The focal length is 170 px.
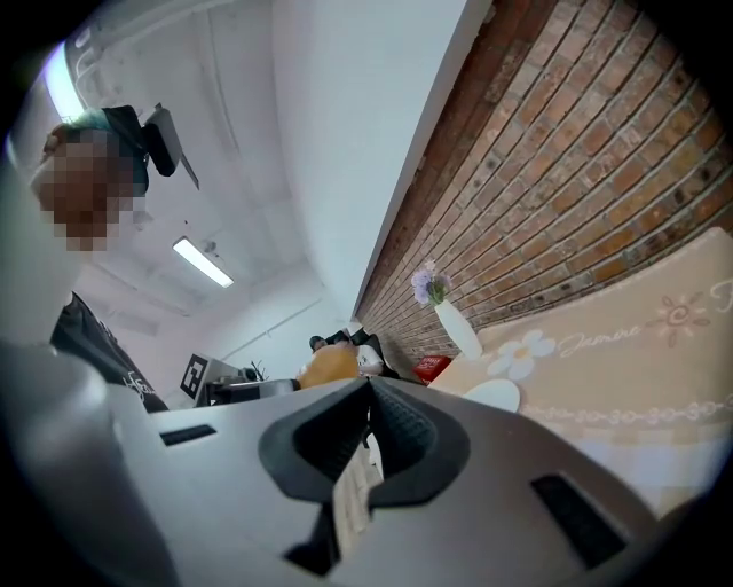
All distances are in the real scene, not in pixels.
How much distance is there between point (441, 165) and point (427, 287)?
493mm

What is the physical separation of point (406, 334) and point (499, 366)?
137.0 centimetres

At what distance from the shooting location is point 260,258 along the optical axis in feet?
9.29

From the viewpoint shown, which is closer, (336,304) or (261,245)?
(261,245)

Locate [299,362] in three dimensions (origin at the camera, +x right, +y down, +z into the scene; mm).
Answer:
(-1327, 1318, 3032)

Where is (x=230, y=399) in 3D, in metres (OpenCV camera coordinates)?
(-0.146, 0.112, 0.137)

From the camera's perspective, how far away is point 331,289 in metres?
3.02

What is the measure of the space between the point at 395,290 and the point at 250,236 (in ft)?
7.87

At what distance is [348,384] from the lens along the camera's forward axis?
96 mm

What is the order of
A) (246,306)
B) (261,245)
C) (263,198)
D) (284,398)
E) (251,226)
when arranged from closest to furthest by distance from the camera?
(284,398), (263,198), (251,226), (261,245), (246,306)

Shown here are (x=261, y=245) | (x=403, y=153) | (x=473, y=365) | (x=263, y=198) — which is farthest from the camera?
(x=261, y=245)

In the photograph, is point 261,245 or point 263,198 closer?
point 263,198

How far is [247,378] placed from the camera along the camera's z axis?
0.20 m

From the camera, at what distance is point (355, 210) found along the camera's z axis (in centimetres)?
100.2

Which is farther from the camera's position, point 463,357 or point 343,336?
point 343,336

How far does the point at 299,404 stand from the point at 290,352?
11.537 ft

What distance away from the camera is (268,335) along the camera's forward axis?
3090mm

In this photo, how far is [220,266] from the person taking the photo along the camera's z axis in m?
2.07

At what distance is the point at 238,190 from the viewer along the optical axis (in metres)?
1.60

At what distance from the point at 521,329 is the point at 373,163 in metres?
0.85

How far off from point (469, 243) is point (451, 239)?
0.09 meters

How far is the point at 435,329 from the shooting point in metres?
1.21

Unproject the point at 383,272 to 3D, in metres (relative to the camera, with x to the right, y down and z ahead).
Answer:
(0.117, -0.180, 1.447)
